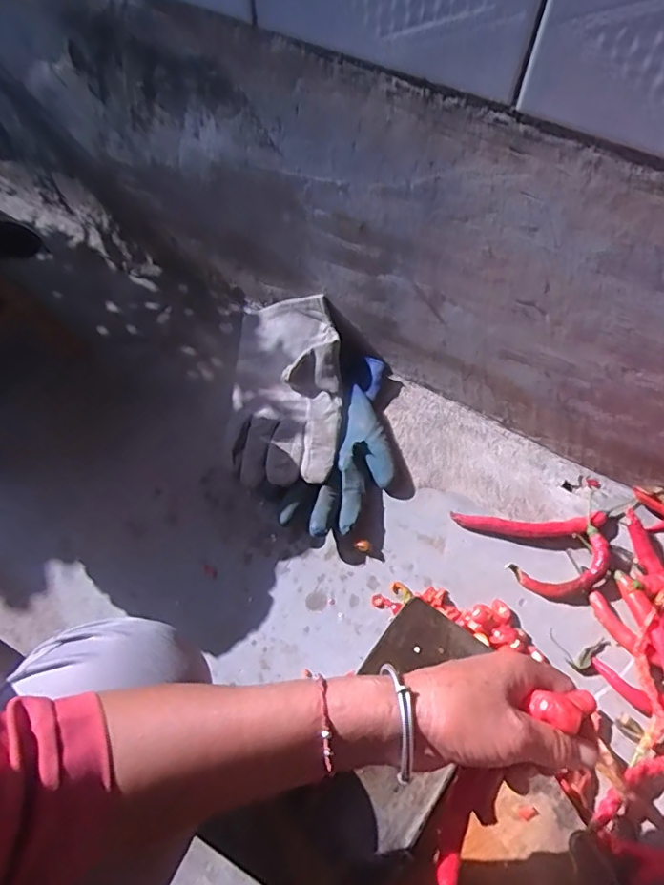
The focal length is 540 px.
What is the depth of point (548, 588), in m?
0.494
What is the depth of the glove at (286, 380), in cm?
59.5
